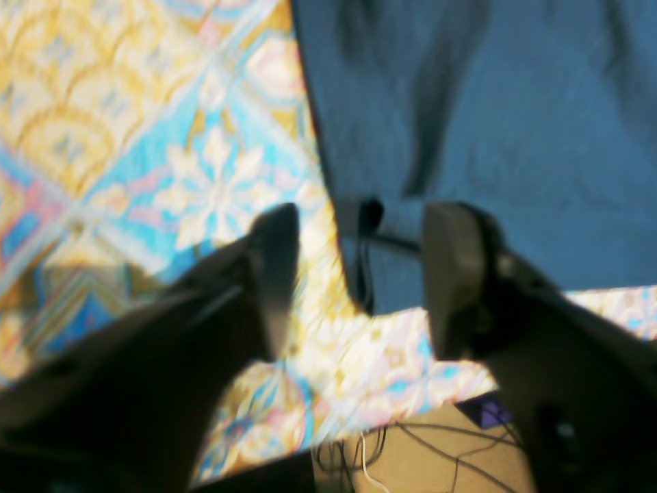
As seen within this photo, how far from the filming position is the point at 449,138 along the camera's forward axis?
9.23 inches

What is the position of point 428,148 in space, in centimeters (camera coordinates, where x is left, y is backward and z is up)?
(-6.4, -23.1, 6.2)

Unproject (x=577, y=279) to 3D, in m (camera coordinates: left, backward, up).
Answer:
(-0.187, -0.259, -0.025)

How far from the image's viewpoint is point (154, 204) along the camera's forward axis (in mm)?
197

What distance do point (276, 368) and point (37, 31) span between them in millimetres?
196

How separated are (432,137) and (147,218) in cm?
16.9

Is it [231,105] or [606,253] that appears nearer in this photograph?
[231,105]

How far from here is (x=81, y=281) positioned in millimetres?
192

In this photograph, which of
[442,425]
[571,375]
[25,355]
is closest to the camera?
[571,375]

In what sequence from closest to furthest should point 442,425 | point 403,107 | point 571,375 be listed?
point 571,375, point 403,107, point 442,425

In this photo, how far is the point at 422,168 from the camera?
23.2 cm

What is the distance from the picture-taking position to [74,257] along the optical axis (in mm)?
190

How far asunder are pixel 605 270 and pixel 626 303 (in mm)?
69

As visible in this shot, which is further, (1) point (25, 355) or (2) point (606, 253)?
(2) point (606, 253)

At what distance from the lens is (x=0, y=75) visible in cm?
17.7

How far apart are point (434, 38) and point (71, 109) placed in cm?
19.9

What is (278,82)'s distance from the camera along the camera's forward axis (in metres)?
0.206

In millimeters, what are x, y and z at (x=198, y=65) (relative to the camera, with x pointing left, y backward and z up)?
(64, -195, 90)

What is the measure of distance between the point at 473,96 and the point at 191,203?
0.186 meters

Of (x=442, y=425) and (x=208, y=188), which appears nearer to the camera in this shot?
(x=208, y=188)

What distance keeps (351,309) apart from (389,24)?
0.562ft

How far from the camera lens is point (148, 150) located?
0.194 metres

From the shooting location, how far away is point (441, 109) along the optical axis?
23.0 centimetres
